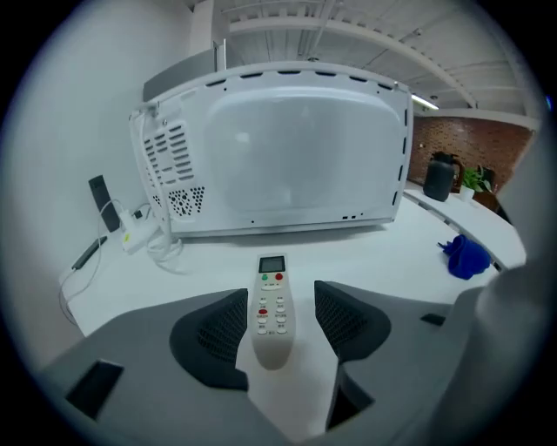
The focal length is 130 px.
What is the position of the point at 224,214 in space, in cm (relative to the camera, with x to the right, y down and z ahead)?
(-8.6, -1.0, 19.1)

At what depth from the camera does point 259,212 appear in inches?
7.47

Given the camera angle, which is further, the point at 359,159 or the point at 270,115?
the point at 359,159

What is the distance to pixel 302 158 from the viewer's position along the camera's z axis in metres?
0.144

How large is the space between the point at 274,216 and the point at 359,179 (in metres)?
0.131

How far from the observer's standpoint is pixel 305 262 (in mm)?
182

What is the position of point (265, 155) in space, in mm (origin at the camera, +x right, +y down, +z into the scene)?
(-17, -76, 142)

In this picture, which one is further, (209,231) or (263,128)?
(209,231)

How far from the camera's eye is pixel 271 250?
20.8cm

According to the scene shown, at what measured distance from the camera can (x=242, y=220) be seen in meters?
0.198

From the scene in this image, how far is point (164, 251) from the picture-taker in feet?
0.697

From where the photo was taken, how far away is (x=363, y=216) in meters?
0.199

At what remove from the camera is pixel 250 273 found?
0.560 feet

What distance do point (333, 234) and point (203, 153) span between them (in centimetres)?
23.8

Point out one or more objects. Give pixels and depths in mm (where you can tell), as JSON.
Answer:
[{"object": "white remote control", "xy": [271, 311]}, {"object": "microwave", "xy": [278, 149], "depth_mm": 138}, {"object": "crumpled blue cloth", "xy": [466, 259]}]

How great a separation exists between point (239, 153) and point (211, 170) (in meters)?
0.046

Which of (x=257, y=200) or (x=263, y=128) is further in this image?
(x=257, y=200)

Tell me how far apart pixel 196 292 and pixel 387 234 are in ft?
1.092
